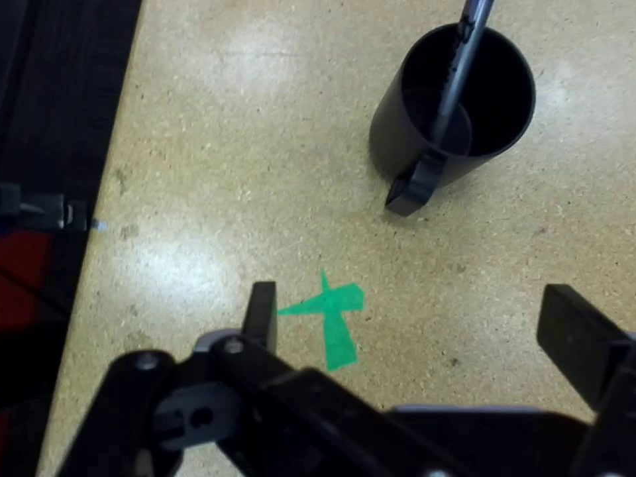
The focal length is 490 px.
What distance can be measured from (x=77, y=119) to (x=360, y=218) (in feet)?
3.285

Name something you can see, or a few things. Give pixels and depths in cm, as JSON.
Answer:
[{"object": "marker", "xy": [460, 76], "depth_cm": 29.4}, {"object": "cup handle", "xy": [417, 185], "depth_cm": 29.4}]

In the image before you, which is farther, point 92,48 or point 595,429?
point 92,48

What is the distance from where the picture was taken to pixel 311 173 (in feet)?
1.244

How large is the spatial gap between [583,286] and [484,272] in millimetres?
81

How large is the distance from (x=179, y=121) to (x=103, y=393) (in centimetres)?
31.2

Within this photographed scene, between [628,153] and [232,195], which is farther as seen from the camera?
[628,153]

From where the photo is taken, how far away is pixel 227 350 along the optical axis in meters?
0.113

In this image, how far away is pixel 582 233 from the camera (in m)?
0.388

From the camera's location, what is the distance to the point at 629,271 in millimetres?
388

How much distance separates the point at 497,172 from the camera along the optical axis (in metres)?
0.388

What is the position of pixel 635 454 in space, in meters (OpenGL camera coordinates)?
(0.048, -0.033, -0.074)

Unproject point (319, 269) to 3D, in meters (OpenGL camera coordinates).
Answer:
(0.001, -0.023, -0.367)

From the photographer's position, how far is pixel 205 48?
1.267ft

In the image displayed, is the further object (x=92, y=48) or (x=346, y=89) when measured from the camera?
(x=92, y=48)

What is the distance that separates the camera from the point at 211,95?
38.2cm

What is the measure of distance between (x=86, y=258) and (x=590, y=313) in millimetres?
332

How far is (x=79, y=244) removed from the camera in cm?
101.6
